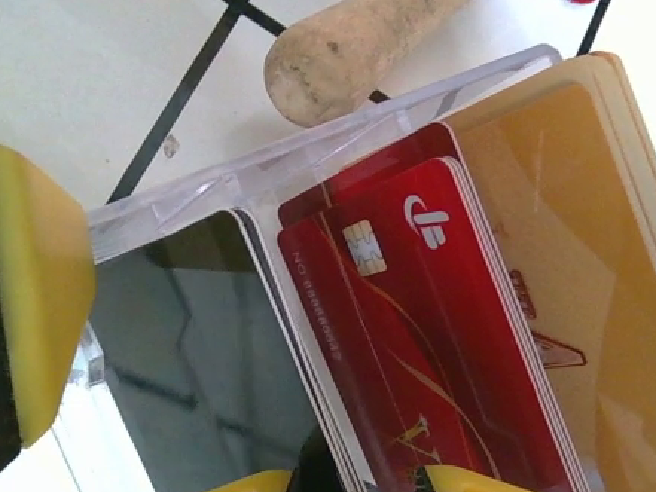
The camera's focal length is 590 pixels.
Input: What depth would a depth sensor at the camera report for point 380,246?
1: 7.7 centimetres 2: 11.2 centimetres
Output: 2
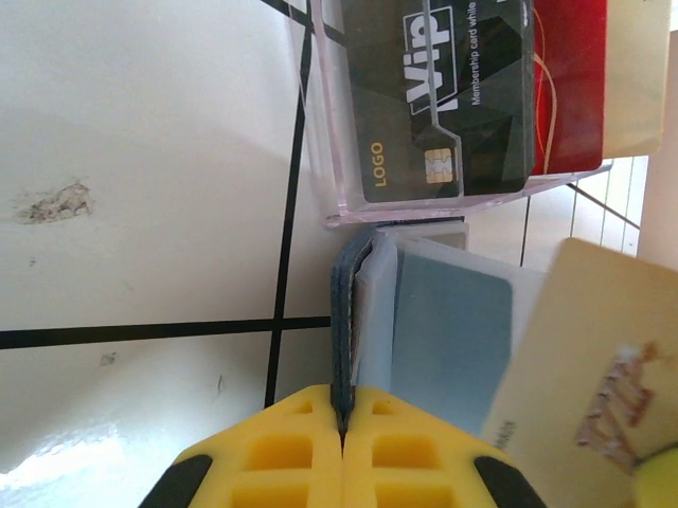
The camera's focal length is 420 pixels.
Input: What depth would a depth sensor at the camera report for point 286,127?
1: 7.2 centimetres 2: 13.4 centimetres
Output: 2
